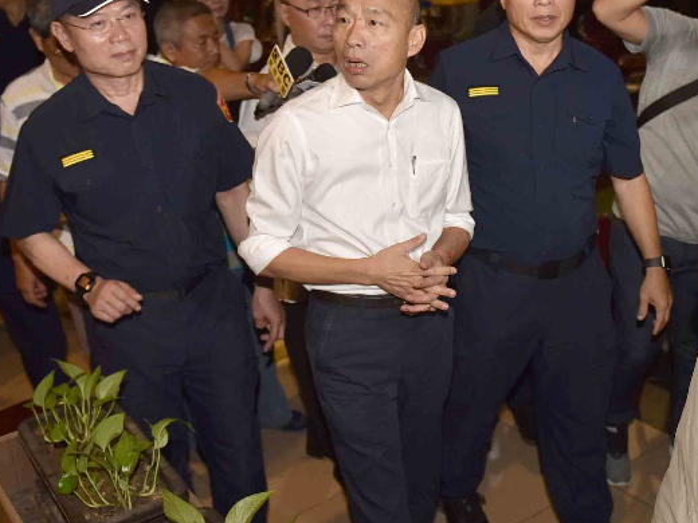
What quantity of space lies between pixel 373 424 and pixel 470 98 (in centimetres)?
91

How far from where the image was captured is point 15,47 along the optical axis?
4.96 m

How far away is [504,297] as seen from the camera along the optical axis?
2.40m

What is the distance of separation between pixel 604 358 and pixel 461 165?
0.73 m

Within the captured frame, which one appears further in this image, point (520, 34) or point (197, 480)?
point (197, 480)

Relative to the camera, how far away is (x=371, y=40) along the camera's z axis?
2.04 m

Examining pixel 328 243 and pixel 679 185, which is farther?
pixel 679 185

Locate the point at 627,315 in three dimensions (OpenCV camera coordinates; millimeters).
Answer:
(931, 181, 2943)

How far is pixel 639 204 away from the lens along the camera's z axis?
2.52m

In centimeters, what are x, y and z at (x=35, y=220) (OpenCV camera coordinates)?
(-81, -11, 239)

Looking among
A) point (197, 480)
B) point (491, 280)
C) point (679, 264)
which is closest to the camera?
point (491, 280)

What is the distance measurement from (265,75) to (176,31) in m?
0.52

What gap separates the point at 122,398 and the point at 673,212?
5.84 ft

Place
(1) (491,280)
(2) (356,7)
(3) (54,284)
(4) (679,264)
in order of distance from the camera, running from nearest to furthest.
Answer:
(2) (356,7), (1) (491,280), (4) (679,264), (3) (54,284)

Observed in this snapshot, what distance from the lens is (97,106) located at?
91.5 inches

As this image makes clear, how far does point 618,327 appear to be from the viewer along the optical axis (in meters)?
3.02

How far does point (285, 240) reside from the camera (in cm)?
215

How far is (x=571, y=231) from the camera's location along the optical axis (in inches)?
93.8

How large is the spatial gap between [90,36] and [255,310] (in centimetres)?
93

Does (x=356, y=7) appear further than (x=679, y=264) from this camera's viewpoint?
No

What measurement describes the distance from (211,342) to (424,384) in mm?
624

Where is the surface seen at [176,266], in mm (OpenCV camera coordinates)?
(-454, 10, 2404)

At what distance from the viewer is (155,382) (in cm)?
247
